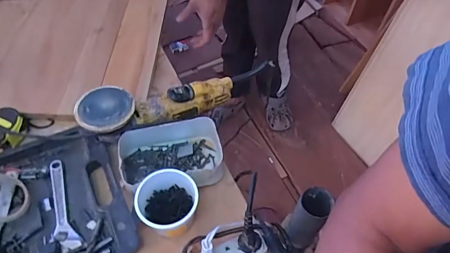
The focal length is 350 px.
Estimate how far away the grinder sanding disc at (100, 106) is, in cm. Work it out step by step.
Edge pixels: (73, 109), (135, 109)
Real size ≈ 10.6 cm
Apparent size = 135 - 73 = 62 px
Distance from the camera = focal length × real size / apparent size = 350 × 10.6 / 62 = 59.8 cm
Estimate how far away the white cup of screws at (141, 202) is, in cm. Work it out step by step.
Edge pixels: (167, 168), (167, 237)
Real size ≈ 10.8 cm
Apparent size = 237 - 168 = 69 px
Distance from the camera = focal length × real size / apparent size = 350 × 10.8 / 69 = 54.8 cm
